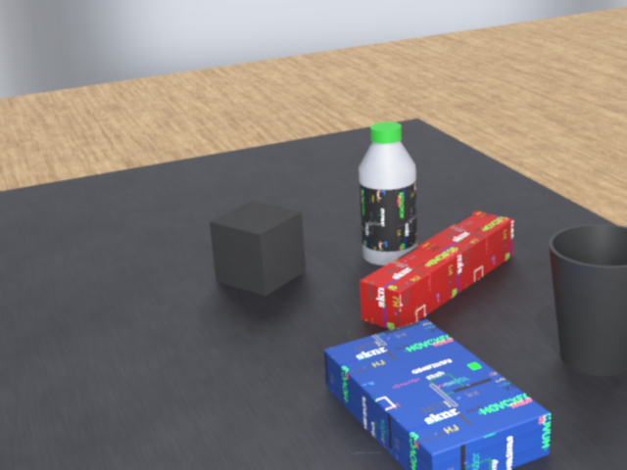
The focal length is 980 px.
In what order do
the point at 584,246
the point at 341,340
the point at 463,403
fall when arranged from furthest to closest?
the point at 341,340, the point at 584,246, the point at 463,403

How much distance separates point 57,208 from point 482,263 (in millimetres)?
540

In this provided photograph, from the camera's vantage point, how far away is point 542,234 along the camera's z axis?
1.03 m

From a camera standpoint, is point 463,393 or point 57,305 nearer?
point 463,393

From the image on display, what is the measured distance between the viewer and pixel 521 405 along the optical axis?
678 mm

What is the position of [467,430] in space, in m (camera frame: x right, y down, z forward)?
(0.103, 0.130, 0.655)

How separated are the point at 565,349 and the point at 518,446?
0.464ft

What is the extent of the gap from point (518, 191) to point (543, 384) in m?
0.42

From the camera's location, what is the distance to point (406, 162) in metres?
0.95

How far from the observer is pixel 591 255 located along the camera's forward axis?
0.80 m

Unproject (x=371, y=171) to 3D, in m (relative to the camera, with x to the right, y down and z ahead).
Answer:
(0.057, -0.061, 0.952)

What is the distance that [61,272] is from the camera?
1.02m

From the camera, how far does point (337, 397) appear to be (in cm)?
76.3

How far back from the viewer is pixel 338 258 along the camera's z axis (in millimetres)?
1008

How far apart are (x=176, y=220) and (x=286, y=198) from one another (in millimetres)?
136

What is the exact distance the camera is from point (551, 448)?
68.9cm

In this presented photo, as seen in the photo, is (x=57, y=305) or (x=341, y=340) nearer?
(x=341, y=340)

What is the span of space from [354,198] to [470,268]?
0.27m

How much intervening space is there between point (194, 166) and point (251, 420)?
616mm

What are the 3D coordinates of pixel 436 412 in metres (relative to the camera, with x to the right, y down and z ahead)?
(0.085, 0.123, 0.677)

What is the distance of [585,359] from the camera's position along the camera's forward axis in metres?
0.77

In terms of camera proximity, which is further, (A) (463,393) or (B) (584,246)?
(B) (584,246)

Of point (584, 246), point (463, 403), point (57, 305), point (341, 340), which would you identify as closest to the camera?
point (463, 403)
